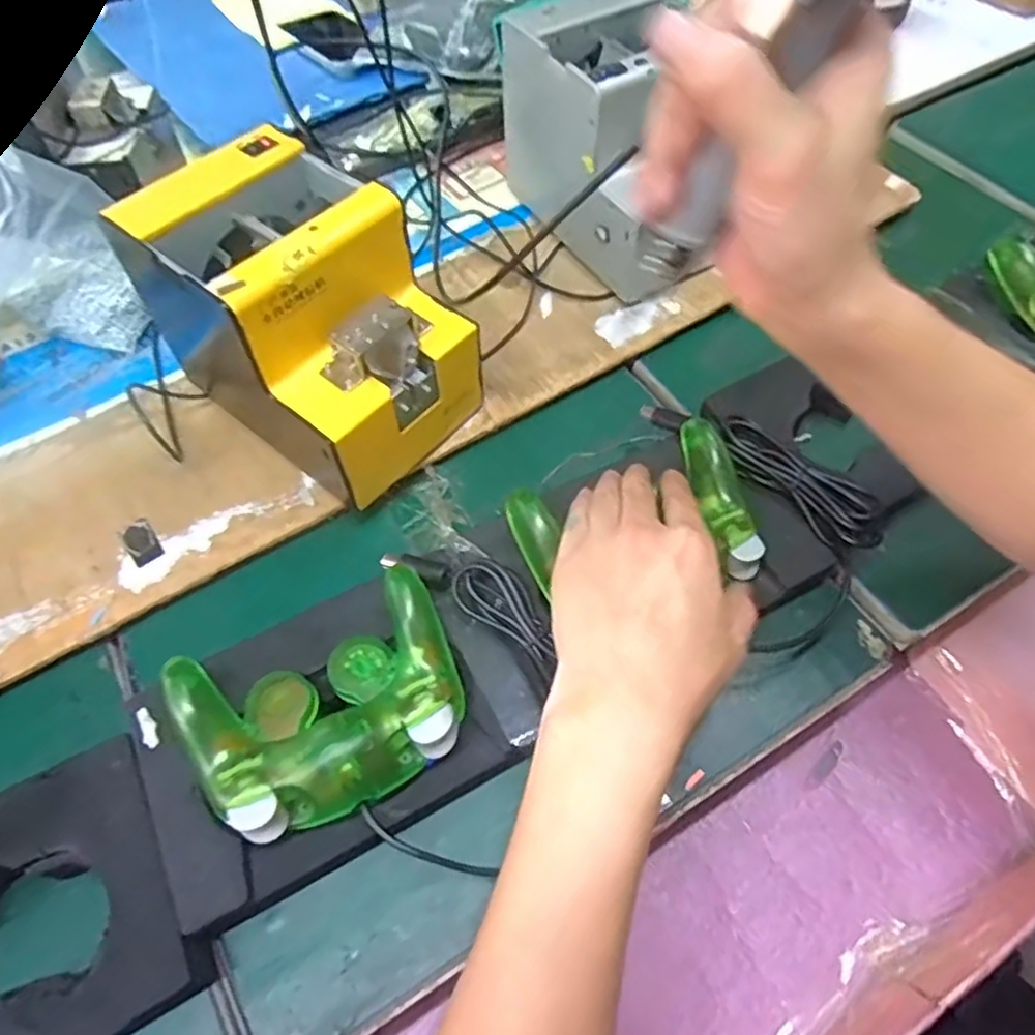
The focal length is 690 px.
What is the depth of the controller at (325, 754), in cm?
35.2
